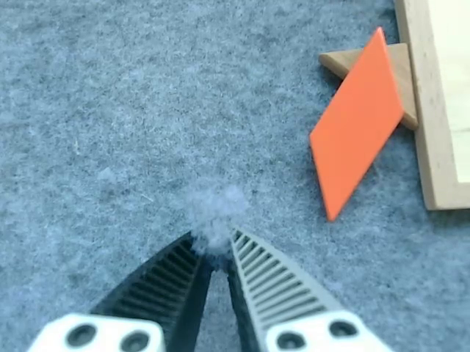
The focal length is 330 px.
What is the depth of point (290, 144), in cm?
13.1
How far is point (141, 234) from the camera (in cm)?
13.1
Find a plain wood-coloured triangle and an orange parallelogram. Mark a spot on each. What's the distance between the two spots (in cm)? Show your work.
Plain wood-coloured triangle: pixel (345, 62), depth ≈ 12.7 cm
Orange parallelogram: pixel (357, 124), depth ≈ 11.6 cm
Gap across the image ≈ 2.5 cm
Depth gap = 12.7 − 11.6 = 1.1 cm
Distance = √(gap across the image² + depth gap²) = √(2.5² + 1.1²) = 2.7 cm
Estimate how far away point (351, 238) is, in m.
0.125
